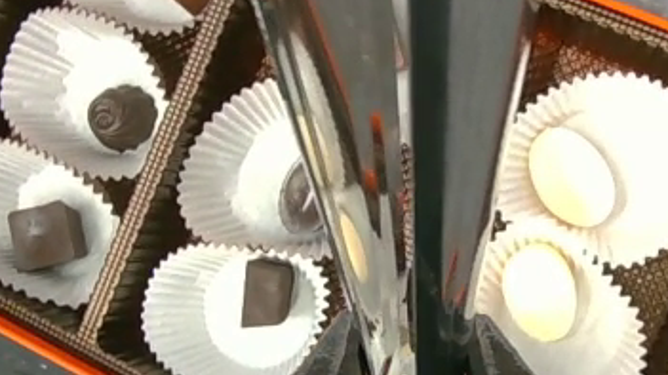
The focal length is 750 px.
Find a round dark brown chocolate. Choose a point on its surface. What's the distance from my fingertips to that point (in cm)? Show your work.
Where the fingertips would meet: at (417, 328), depth ≈ 14.9 cm
Round dark brown chocolate: at (122, 113), depth ≈ 31.9 cm
Forward = object depth - fingertip depth = 31.9 - 14.9 = 17.0 cm
Right of the fingertips ≈ -12.9 cm
Down from the fingertips ≈ -6.8 cm
Straight-line distance = √(forward² + right² + down²) = √(17.0² + (-12.9)² + (-6.8)²) = 22.4 cm
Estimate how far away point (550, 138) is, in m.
0.28
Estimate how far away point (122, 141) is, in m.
0.32
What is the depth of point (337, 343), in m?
0.13
